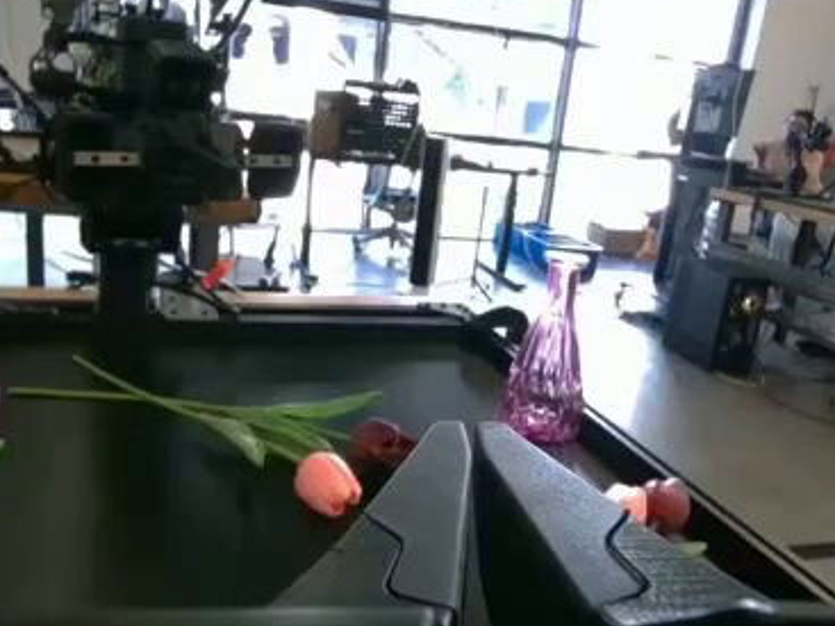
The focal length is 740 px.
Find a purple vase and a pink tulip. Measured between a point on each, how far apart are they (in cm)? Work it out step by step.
Purple vase: pixel (542, 408), depth ≈ 58.3 cm
Pink tulip: pixel (324, 486), depth ≈ 44.4 cm
Gap across the image ≈ 15.8 cm
Depth gap = 58.3 - 44.4 = 13.9 cm
Straight-line distance = √(gap across the image² + depth gap²) = √(15.8² + 13.9²) = 21.0 cm
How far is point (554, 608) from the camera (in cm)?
6.8
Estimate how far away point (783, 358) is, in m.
3.518
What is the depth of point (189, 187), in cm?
53.7
